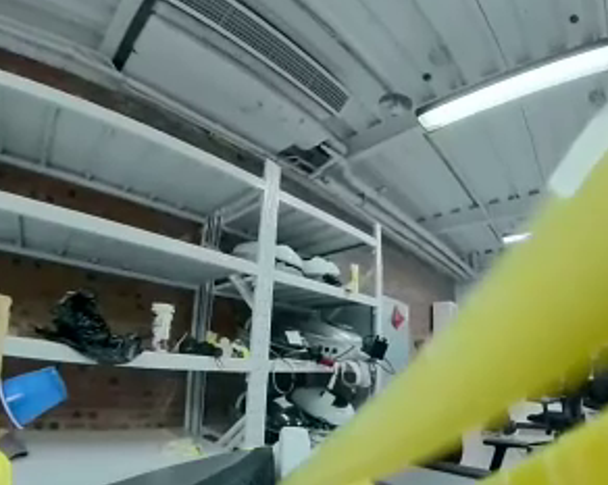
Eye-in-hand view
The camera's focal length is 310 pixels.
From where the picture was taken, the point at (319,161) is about 260 cm away.
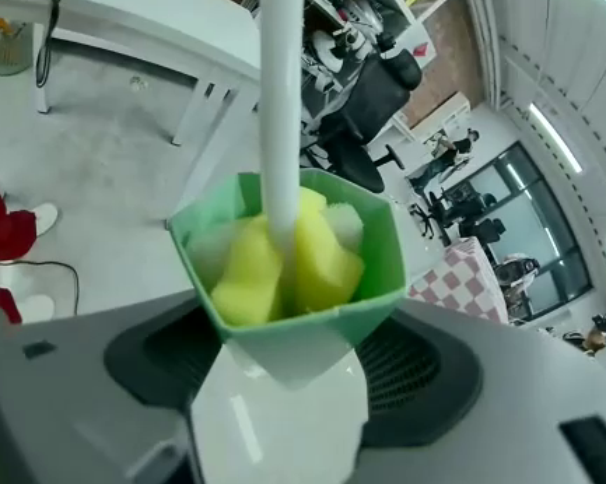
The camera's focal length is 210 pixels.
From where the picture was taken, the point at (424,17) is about 95 cm away.
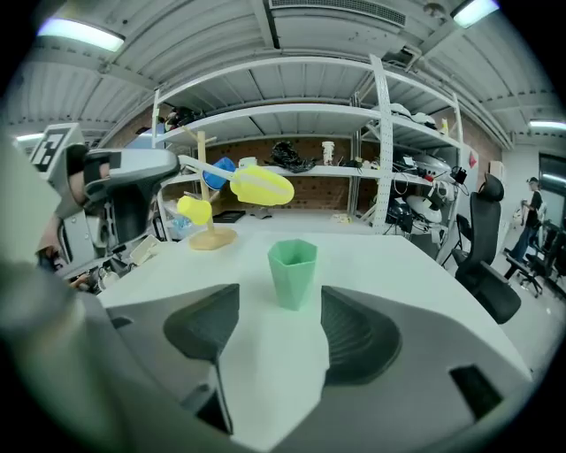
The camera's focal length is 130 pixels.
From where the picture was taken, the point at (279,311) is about 18 cm away.
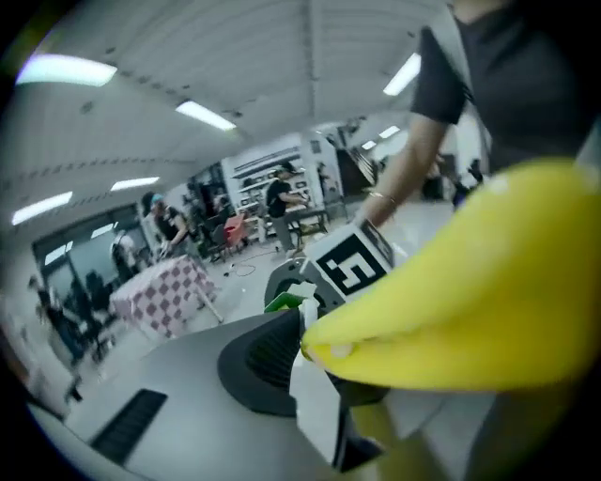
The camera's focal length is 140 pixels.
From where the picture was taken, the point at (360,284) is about 14 cm away.
